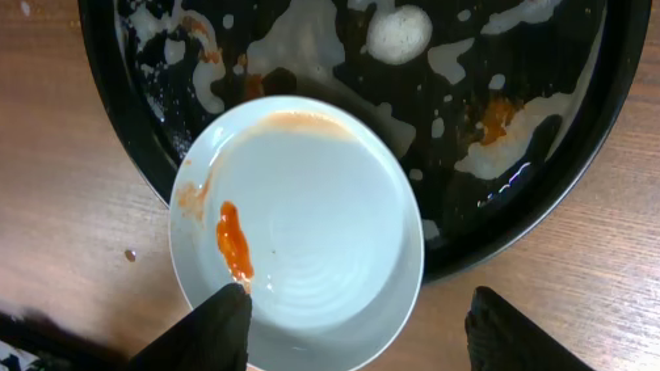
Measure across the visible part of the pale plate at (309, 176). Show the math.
True size ≈ 18.5 cm
Edge pixels: (200, 137), (397, 333)
Size in pixels = √((397 - 200)² + (333 - 137)²) = 278 px
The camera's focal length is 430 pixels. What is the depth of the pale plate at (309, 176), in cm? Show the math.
Distance from the camera = focal length · true size / size in pixels = 430 · 18.5 / 278 = 28.6 cm
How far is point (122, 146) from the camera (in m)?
0.333
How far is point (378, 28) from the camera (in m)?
0.259
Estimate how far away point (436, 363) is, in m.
0.303
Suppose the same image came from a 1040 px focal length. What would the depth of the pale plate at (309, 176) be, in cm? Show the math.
Distance from the camera = focal length · true size / size in pixels = 1040 · 18.5 / 278 = 69.2 cm
